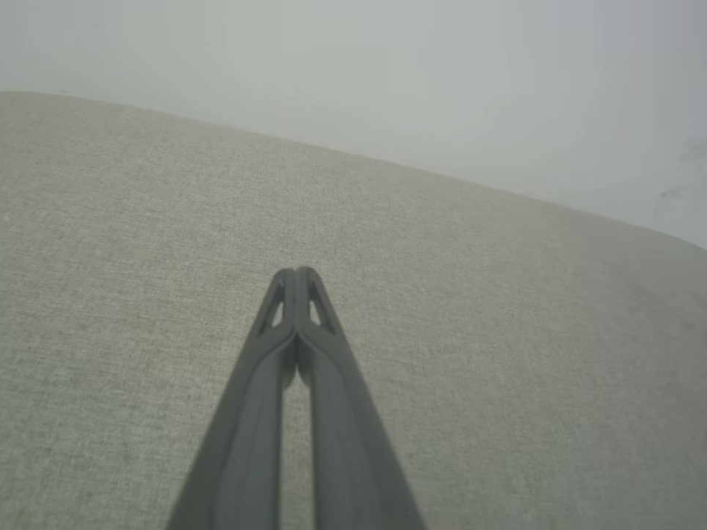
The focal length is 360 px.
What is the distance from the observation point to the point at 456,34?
53.6 centimetres

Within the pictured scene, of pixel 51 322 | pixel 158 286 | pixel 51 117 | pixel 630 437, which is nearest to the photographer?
pixel 51 322

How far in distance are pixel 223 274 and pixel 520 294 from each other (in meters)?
0.233

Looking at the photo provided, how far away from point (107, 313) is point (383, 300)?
0.170 m

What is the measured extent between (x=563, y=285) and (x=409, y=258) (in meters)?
0.146

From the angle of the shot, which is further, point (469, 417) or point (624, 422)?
point (624, 422)

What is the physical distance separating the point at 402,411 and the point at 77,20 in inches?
26.27

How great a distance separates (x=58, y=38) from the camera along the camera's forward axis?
1.549 feet

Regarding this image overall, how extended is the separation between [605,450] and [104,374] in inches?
11.10

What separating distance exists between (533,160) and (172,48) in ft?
2.084

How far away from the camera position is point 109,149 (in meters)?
0.300

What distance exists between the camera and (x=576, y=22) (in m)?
0.544

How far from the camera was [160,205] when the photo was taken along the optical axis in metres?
0.260

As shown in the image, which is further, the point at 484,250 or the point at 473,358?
the point at 484,250

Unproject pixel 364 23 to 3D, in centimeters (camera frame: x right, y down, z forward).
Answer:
(1.6, -35.1, 51.3)

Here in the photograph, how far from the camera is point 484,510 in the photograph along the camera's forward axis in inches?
7.26

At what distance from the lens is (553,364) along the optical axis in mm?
263

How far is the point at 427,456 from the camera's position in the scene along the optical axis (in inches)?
7.57

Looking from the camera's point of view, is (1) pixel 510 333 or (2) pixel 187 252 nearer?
(2) pixel 187 252

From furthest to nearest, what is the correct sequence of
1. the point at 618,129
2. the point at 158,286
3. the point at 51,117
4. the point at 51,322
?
the point at 618,129, the point at 51,117, the point at 158,286, the point at 51,322

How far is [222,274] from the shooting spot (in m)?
0.227

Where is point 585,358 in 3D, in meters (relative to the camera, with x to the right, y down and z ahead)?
(0.164, 0.066, 0.278)

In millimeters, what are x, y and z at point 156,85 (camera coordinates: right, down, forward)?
(-313, -289, 530)
